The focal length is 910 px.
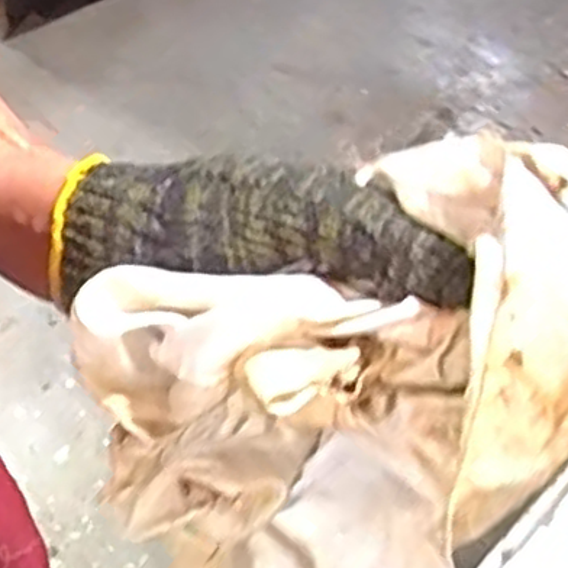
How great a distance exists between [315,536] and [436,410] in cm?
11.0

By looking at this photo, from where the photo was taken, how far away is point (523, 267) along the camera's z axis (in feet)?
0.746

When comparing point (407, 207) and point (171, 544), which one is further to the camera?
point (171, 544)

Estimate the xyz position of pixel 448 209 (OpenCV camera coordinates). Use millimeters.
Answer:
(44, -21, 250)

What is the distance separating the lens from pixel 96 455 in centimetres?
140.2

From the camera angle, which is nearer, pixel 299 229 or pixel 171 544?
pixel 299 229

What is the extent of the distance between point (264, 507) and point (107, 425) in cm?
117.4

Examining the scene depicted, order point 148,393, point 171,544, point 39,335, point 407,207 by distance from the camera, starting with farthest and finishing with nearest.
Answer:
point 39,335 → point 171,544 → point 148,393 → point 407,207

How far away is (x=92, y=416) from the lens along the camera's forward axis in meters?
1.452

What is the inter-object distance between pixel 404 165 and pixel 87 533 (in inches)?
46.34

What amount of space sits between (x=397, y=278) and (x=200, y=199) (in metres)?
0.065

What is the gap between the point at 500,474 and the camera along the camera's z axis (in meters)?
0.237

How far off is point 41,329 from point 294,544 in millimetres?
1258

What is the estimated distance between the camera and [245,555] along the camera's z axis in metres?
0.342

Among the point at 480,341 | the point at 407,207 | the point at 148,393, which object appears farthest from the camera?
the point at 148,393

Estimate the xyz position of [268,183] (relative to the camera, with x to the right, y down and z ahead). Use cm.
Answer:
(-0.5, -3.0, 26.7)

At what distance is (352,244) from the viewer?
257 millimetres

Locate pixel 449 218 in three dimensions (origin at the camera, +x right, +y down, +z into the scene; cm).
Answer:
(4.5, -1.8, 25.2)

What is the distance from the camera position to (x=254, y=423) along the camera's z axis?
289mm

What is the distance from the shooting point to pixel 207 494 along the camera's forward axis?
0.314 metres

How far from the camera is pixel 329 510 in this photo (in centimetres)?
32.7

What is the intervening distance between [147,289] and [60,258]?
47mm
